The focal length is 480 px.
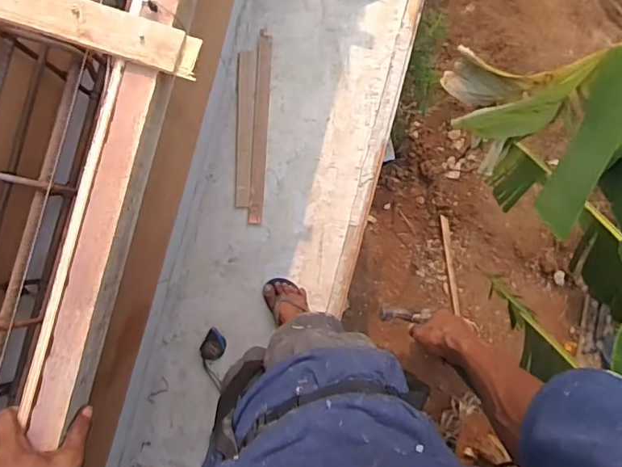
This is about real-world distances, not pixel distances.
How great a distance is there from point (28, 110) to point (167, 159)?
0.598ft

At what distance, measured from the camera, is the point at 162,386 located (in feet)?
4.442

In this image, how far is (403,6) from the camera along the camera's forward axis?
138.7cm

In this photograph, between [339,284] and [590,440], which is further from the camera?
[339,284]

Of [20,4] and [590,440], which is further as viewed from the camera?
[20,4]

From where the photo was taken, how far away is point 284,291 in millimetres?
1323

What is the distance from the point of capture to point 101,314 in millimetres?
483

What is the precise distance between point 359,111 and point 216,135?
40.7 cm

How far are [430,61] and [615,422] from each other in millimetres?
1931

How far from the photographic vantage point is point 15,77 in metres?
0.550

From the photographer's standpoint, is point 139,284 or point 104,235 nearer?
point 104,235

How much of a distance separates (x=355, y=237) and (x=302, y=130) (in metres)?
0.336

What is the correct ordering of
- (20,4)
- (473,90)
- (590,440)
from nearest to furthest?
(590,440) < (20,4) < (473,90)

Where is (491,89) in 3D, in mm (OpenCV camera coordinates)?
(384, -308, 1065)

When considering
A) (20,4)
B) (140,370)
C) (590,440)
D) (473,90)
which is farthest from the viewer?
(140,370)

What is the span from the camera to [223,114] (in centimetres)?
132.0

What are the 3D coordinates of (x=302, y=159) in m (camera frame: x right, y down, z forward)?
(-0.024, -0.208, 1.360)

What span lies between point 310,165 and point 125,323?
2.668 ft

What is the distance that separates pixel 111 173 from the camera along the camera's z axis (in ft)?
1.504

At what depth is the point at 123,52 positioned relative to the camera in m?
0.446

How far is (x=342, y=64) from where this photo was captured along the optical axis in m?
1.372

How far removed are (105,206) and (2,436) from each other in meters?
0.237

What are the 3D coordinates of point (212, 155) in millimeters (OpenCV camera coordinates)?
(-273, -215, 1316)
